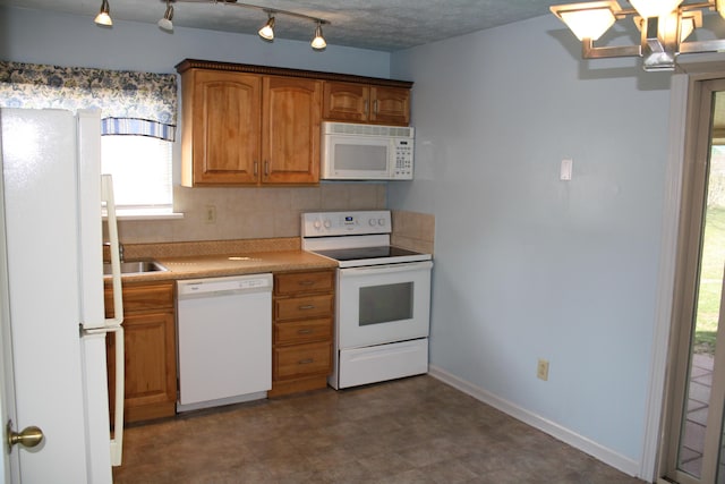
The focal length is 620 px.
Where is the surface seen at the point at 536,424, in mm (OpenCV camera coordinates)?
(1023, 1073, 3631)

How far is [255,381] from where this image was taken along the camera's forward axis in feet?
12.7

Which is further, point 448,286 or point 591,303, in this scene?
point 448,286

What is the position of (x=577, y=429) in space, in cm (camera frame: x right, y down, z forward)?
(118, 103, 340)

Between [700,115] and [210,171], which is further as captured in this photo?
[210,171]

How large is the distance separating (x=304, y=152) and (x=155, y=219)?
1062 millimetres

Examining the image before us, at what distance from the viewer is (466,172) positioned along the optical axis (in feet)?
13.4

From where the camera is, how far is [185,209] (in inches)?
163

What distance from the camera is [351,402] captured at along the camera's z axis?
3953mm

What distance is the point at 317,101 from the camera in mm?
4164

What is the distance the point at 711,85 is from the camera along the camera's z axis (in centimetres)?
277

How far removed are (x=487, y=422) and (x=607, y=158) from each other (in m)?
1.68

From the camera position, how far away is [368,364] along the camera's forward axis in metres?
4.20

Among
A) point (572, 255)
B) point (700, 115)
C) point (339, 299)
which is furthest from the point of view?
point (339, 299)

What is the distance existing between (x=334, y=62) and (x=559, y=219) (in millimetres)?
2077

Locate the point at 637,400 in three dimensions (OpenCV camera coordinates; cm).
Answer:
(138, 79, 309)

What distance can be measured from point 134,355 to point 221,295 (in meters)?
0.59

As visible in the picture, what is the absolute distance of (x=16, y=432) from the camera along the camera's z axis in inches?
52.6

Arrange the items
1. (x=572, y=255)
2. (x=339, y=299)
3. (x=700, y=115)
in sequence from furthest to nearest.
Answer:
1. (x=339, y=299)
2. (x=572, y=255)
3. (x=700, y=115)

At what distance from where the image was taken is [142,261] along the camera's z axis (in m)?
3.97

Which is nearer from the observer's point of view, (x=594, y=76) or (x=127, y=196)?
(x=594, y=76)

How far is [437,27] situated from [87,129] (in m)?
2.85

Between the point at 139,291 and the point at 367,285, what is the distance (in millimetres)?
1464
